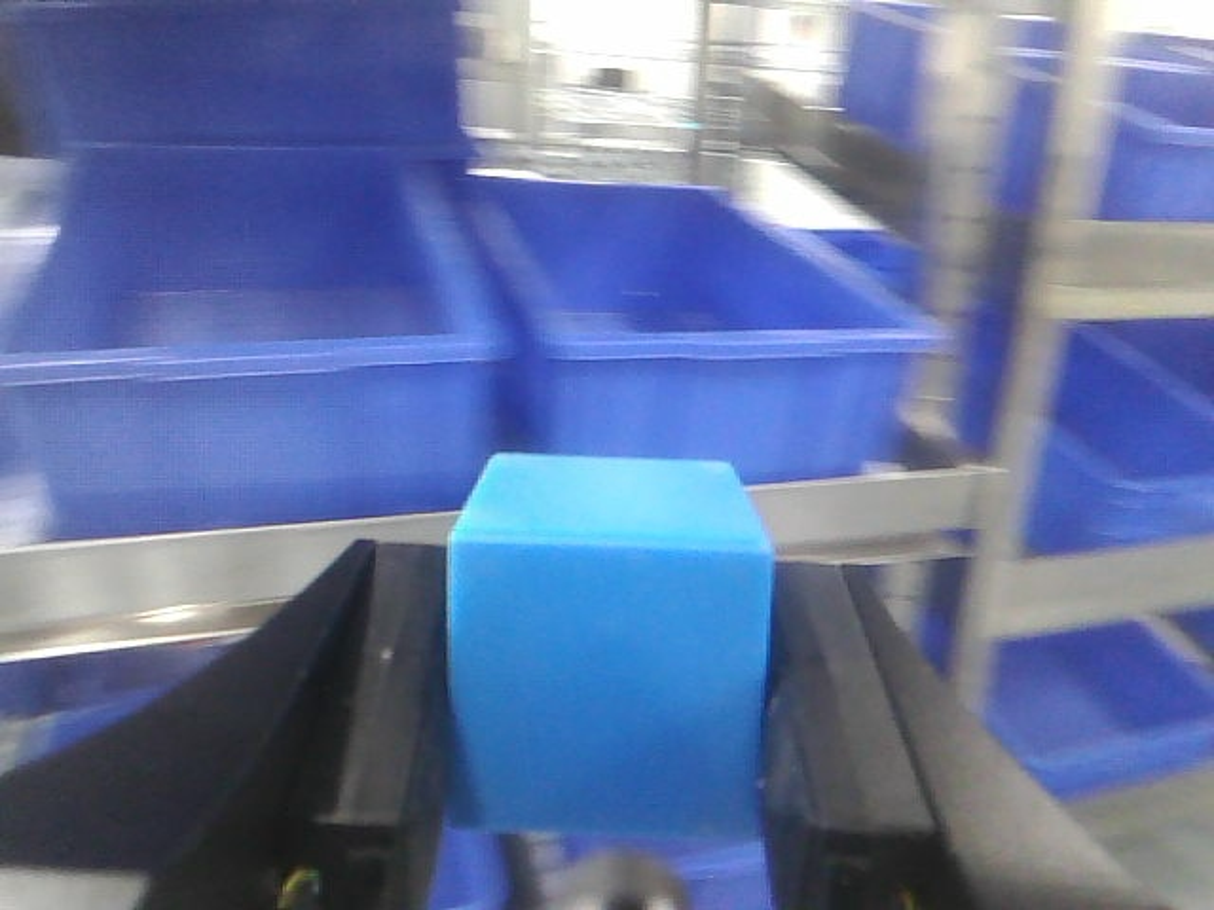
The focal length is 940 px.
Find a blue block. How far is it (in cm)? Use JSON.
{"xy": [609, 611], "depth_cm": 10.0}
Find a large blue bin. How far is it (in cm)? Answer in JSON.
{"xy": [293, 313], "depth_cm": 100.9}
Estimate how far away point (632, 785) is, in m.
0.108
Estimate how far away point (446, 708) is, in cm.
10.3
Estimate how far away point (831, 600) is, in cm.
10.6
